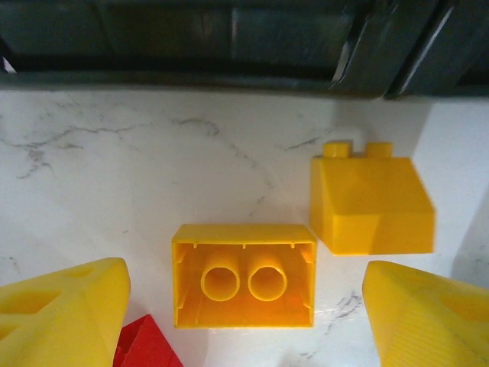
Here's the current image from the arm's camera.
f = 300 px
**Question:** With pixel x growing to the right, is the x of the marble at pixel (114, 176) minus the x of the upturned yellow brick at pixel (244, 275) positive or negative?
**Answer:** negative

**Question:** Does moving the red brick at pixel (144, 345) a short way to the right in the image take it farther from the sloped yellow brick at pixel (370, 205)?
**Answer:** no

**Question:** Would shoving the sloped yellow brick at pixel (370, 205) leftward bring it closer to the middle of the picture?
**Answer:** yes

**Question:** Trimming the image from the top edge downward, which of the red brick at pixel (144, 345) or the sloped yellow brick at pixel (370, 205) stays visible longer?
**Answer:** the red brick

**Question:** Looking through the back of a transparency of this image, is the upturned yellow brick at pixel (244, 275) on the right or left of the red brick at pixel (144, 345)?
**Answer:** left

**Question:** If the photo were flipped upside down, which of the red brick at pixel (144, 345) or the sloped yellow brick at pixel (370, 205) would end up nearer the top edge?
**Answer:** the red brick

